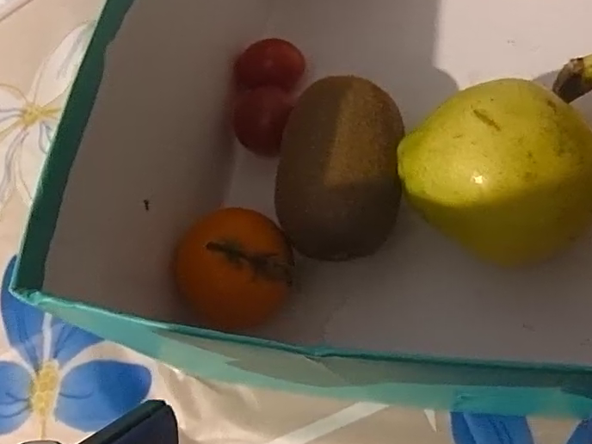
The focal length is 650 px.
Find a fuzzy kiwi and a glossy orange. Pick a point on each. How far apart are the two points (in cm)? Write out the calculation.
Fuzzy kiwi: pixel (338, 166), depth ~ 21.2 cm
Glossy orange: pixel (233, 269), depth ~ 20.6 cm
Gap in the image plane ~ 4.8 cm
Depth gap = 21.2 - 20.6 = 0.6 cm
Straight-line distance = sqrt(gap in the image plane**2 + depth gap**2) = sqrt(4.8**2 + 0.6**2) = 4.8 cm
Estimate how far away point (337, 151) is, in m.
0.215
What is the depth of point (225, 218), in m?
0.214
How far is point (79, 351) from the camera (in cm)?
24.6
